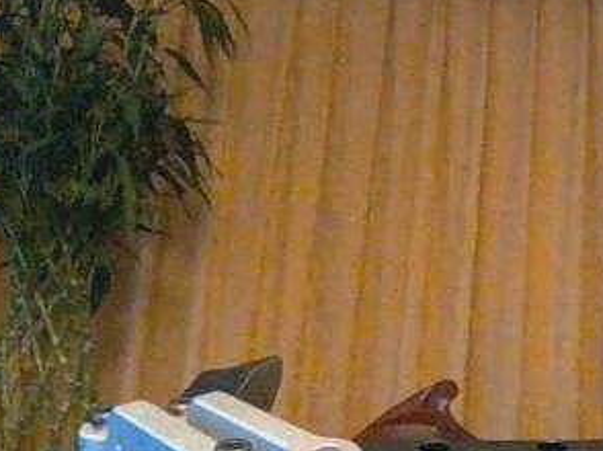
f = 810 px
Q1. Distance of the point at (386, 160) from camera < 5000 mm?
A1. Yes.

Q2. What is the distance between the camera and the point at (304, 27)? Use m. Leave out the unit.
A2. 2.834

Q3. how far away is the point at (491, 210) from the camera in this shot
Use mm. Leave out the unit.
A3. 2640

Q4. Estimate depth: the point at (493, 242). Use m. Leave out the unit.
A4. 2.626

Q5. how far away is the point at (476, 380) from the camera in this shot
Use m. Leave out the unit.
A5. 2.589

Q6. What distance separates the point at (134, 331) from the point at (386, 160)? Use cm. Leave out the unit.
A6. 100.4

